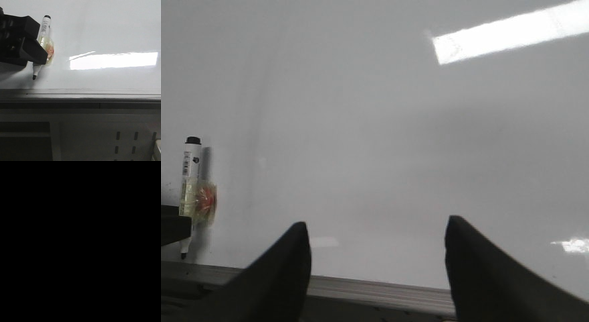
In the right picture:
Robot self-check: advance 12cm in gripper direction; still short of the marker @ 191,195?
=> yes
Please report the left/right offset of the marker @ 191,195 from the gripper. Reply in plain English.
=> Approximately 15.9cm to the left.
